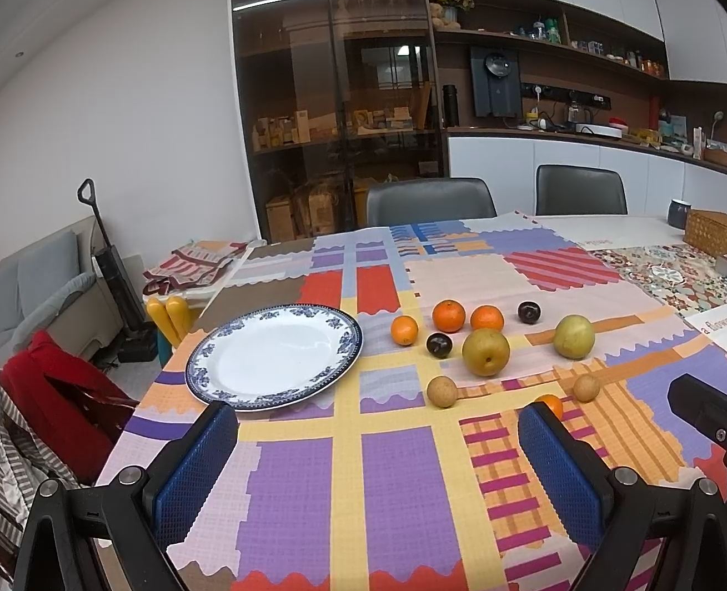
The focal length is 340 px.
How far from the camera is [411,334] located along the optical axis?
37.8 cm

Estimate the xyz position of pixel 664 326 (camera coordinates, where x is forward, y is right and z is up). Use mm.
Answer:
(333, 414, -38)

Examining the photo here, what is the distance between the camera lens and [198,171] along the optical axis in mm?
1596

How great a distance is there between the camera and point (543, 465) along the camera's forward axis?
0.267 feet

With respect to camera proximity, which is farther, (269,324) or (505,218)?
(505,218)

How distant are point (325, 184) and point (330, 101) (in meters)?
0.38

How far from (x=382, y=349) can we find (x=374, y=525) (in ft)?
0.71

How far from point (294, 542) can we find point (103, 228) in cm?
203.5

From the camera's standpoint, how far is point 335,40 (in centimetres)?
115.8

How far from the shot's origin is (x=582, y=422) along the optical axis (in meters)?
0.24

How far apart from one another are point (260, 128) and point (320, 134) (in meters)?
0.28

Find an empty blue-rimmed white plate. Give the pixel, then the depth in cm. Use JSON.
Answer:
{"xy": [276, 355], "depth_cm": 39.5}

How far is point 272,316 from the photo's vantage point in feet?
1.55

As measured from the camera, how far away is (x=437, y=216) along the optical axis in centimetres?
89.6

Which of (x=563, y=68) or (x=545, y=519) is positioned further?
(x=563, y=68)

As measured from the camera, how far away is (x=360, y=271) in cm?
60.9

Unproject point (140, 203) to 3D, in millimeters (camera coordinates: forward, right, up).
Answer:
(1627, -1299, 542)

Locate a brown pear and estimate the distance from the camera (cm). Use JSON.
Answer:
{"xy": [486, 352], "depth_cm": 30.3}

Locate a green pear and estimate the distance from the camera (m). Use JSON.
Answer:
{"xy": [573, 336], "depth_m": 0.308}

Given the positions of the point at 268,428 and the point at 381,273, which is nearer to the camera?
the point at 268,428
